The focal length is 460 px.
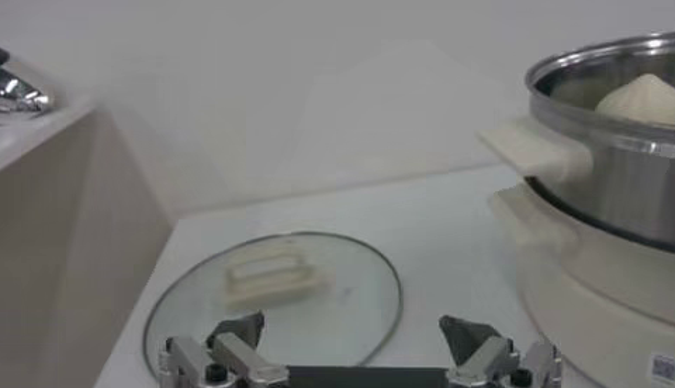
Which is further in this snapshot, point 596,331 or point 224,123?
point 224,123

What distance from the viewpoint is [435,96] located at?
0.68m

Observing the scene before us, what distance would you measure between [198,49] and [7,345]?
65.2cm

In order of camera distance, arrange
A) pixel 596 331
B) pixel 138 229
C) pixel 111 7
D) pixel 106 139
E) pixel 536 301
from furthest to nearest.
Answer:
pixel 138 229 → pixel 106 139 → pixel 111 7 → pixel 536 301 → pixel 596 331

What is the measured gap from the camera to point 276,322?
0.47 meters

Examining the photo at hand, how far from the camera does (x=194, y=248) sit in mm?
638

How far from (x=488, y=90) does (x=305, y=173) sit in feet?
0.98

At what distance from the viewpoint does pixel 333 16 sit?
628mm

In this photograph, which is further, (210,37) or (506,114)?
(506,114)

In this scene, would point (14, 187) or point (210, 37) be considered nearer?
point (210, 37)

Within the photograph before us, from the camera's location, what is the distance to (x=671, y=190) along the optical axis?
251mm

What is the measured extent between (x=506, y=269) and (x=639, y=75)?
0.23 m

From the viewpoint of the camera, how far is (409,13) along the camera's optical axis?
0.63 meters

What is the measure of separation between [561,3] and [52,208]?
0.81 metres

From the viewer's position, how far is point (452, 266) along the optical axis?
52.1cm

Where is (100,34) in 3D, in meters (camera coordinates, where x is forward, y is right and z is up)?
(0.622, -0.317, 0.213)

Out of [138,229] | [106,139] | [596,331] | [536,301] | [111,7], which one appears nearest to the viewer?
[596,331]

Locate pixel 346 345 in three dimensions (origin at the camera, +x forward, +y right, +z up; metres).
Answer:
(0.435, 0.009, -0.144)

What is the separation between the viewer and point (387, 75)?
0.67 metres

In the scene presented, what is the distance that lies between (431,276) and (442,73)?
1.021 feet

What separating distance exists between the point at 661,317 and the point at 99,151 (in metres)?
0.70

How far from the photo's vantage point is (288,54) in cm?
64.7

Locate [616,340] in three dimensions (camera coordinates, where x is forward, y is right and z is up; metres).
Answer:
(0.319, 0.197, -0.103)
